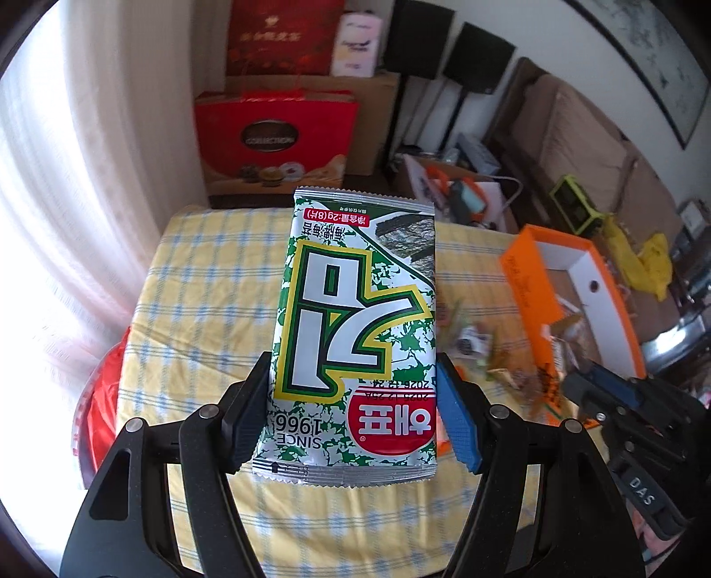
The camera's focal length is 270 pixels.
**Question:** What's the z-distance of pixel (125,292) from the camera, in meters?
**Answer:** around 0.293 meters

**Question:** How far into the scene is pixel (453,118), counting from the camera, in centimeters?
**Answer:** around 78.0 centimeters

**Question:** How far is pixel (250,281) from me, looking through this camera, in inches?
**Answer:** around 10.3 inches

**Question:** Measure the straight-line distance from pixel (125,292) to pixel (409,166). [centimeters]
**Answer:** around 65.1 centimeters

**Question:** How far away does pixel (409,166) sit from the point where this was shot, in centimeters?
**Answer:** around 63.0 centimeters

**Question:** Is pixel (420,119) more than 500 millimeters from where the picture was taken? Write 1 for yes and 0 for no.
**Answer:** 1

